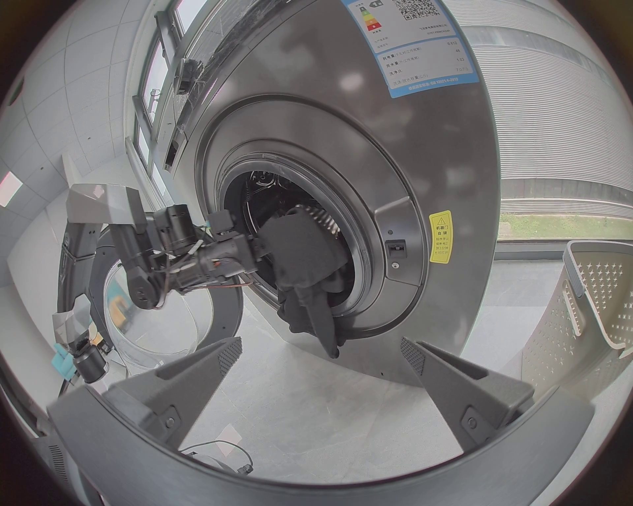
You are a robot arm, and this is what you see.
Between the point at (281, 330) and the point at (176, 257), the greater distance from the camera belongs to the point at (281, 330).
The point at (351, 172) sits 15.1 cm from the camera.
Measured from the camera, the point at (188, 161) sits behind the point at (192, 231) by 6.1 cm.
In the comparison between the point at (256, 246) and the point at (242, 388), the closer to the camera is the point at (256, 246).
The point at (176, 257) lies at a distance from the point at (242, 388) of about 63.5 cm.
